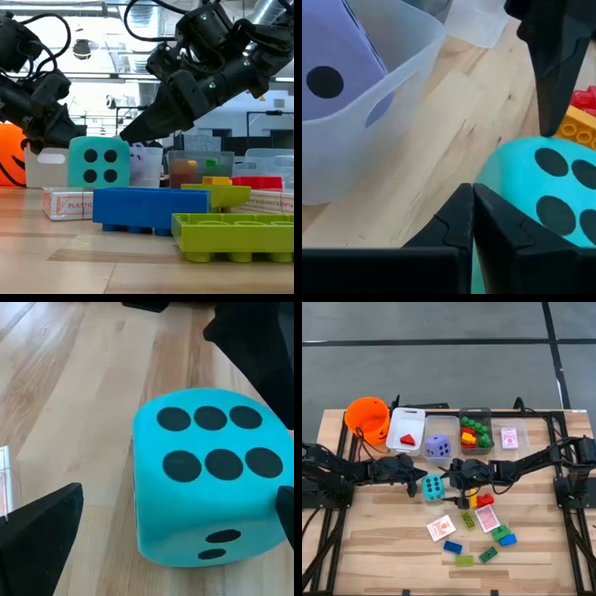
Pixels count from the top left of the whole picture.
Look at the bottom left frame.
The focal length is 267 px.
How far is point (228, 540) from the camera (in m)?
0.124
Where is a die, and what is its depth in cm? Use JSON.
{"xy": [217, 478], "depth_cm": 10.9}
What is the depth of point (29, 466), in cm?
20.8
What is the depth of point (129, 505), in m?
0.192
